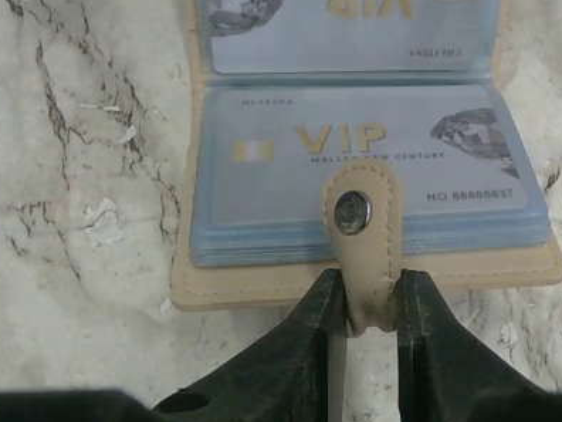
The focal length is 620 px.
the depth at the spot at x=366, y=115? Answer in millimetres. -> 187 millimetres.
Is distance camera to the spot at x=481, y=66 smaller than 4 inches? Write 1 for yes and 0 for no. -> 0
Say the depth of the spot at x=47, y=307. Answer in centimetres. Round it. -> 20 centimetres.
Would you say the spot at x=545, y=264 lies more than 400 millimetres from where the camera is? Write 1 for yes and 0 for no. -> 0
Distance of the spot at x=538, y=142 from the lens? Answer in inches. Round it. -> 8 inches.
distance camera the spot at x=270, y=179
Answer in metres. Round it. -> 0.17 metres.
